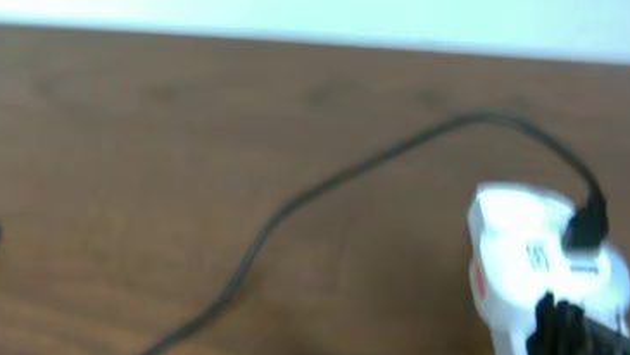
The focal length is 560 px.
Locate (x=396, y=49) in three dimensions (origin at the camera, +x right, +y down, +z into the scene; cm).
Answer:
(7.4, -12.1, 53.9)

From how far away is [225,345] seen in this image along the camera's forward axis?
31.1cm

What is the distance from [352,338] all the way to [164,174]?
17.8cm

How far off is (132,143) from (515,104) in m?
0.315

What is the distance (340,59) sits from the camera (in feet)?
1.713

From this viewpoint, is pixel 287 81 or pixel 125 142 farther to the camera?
pixel 287 81

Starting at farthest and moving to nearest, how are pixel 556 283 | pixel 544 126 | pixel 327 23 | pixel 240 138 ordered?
pixel 327 23
pixel 544 126
pixel 240 138
pixel 556 283

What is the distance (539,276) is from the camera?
0.291 meters

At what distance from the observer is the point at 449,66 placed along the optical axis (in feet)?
1.722

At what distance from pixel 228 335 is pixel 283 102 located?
8.59 inches

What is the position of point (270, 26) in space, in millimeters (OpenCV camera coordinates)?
(-45, -147, 542)

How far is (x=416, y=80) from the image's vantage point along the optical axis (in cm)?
50.6

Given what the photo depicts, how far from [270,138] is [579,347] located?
36.3cm

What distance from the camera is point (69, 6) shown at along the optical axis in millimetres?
530

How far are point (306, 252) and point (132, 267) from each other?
0.364 feet

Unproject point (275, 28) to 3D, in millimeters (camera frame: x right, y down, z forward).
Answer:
(-40, -145, 543)

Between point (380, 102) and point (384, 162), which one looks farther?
point (380, 102)

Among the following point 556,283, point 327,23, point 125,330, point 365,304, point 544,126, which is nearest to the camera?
point 556,283

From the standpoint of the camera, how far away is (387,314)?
0.335 m

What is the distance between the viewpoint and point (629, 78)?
526 mm

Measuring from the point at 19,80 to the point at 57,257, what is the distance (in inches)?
8.46

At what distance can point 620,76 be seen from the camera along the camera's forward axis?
528 millimetres

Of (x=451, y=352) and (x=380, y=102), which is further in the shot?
(x=380, y=102)
